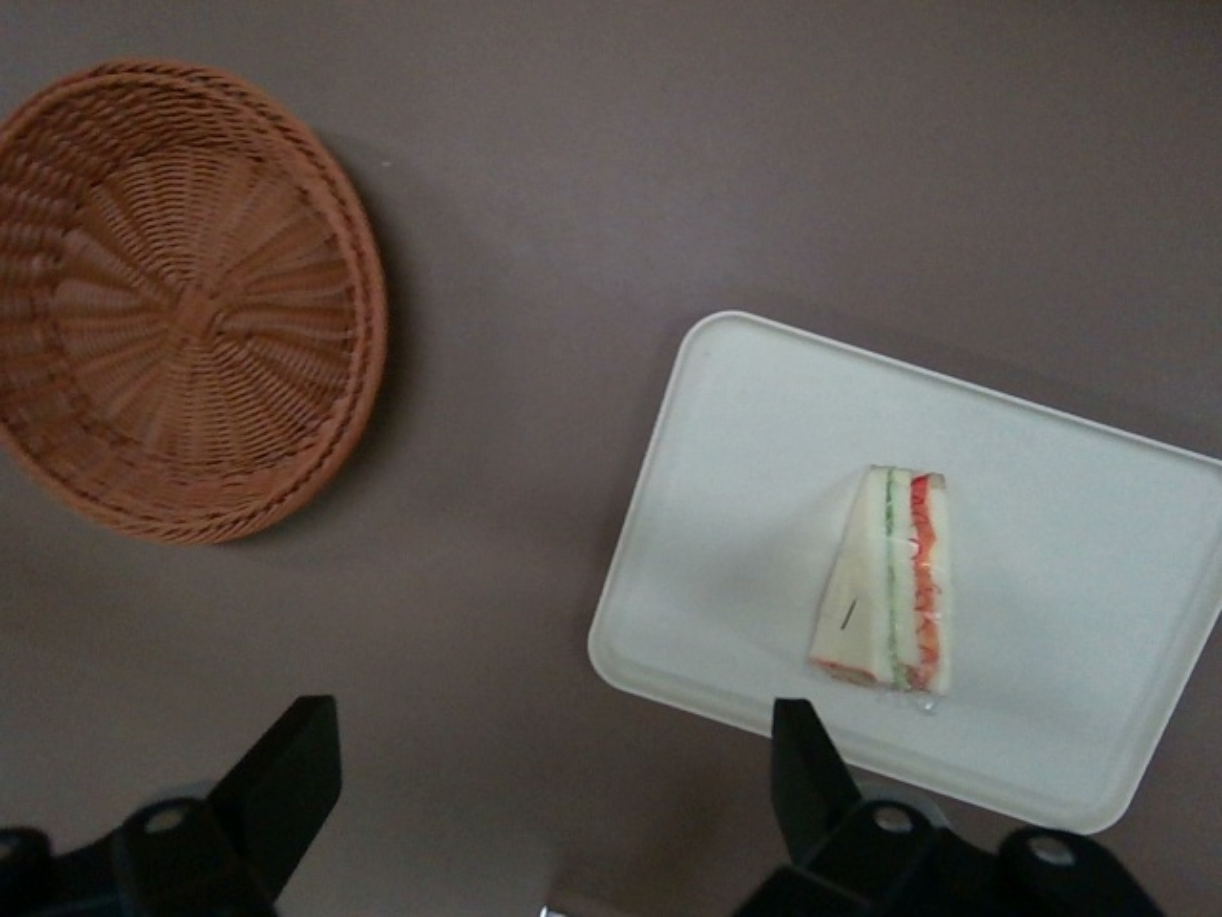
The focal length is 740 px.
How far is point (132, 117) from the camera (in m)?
0.458
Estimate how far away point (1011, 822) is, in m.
0.503
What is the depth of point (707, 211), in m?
0.467
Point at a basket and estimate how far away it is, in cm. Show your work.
Pixel: (193, 291)
Endpoints: (192, 67), (192, 541)
Span in pixels = 541 - 67 = 474 px
Real span ≈ 28.5 cm
Distance from the camera = focal length × real span / span in pixels = 740 × 28.5 / 474 = 44.5 cm
